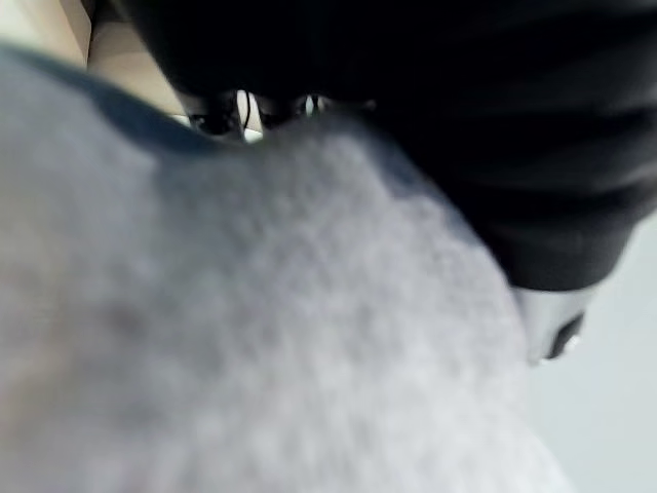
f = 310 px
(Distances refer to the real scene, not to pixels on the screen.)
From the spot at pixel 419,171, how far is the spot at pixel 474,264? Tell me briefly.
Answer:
approx 2.3 centimetres
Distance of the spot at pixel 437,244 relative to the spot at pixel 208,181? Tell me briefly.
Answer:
4.4 centimetres
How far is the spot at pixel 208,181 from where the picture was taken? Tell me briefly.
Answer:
Estimated at 5.2 centimetres.
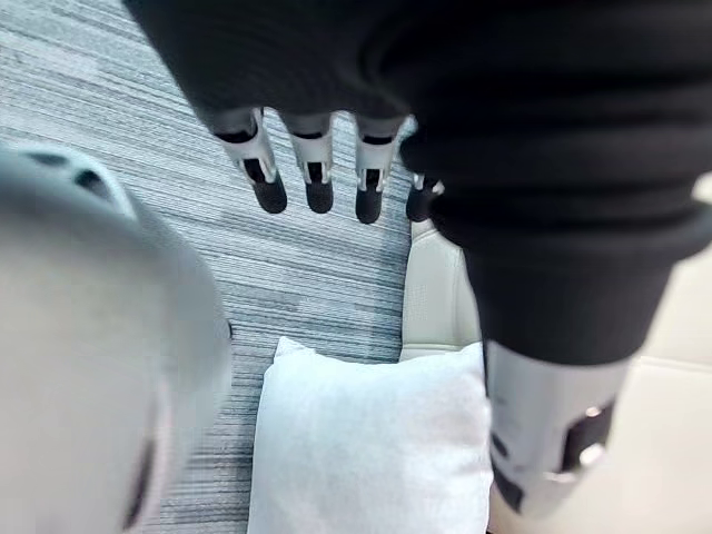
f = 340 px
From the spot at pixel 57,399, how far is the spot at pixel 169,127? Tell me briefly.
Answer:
approx 62.1 centimetres
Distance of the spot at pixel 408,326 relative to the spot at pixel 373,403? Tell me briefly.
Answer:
27.1 centimetres
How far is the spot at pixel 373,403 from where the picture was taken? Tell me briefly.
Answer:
Estimated at 33.0 centimetres.
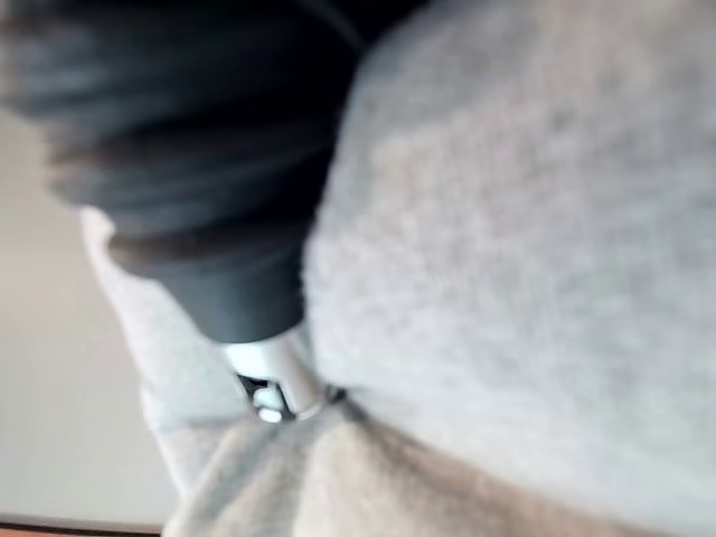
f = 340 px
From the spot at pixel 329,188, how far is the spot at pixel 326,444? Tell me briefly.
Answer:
approx 6.1 centimetres
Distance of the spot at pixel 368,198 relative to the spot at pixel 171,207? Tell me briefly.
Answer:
3.6 centimetres
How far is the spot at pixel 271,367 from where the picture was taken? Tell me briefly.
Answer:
Estimated at 7.8 centimetres.
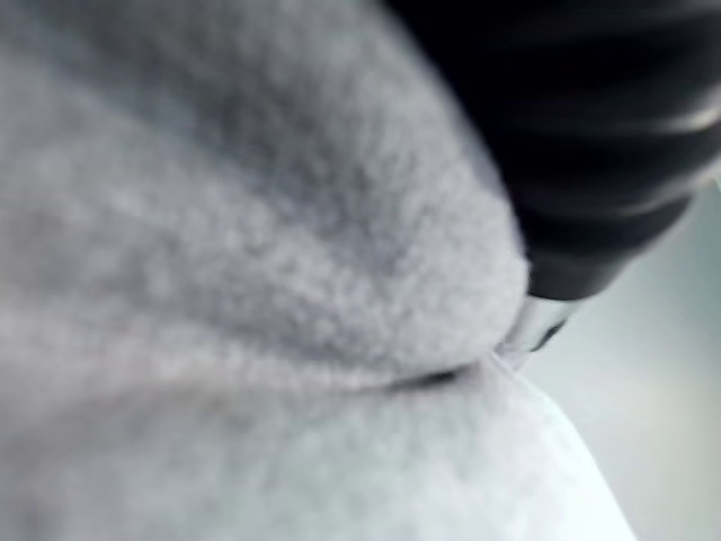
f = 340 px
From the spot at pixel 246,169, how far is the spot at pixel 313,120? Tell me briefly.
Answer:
approx 1.4 centimetres
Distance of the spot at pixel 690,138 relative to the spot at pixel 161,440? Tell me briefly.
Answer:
12.0 centimetres
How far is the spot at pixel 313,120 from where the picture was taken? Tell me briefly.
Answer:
Estimated at 5.5 centimetres.
